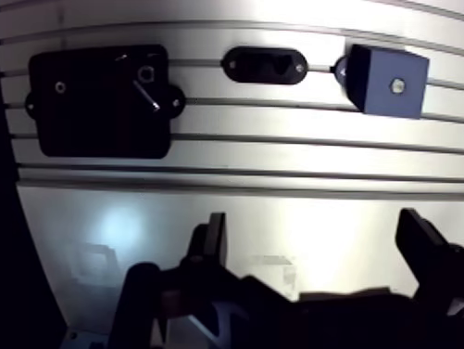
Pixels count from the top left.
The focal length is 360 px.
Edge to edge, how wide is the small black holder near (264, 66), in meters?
Close to 0.045 meters.
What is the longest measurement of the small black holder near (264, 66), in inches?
I'd say 4.2 inches.
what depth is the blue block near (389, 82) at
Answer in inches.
Around 14.4 inches.
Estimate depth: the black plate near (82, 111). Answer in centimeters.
Depth: 43.8 centimeters.
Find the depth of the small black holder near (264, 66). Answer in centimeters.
Around 41.5 centimeters.
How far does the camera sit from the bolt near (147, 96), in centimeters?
It's 42.8 centimeters away.
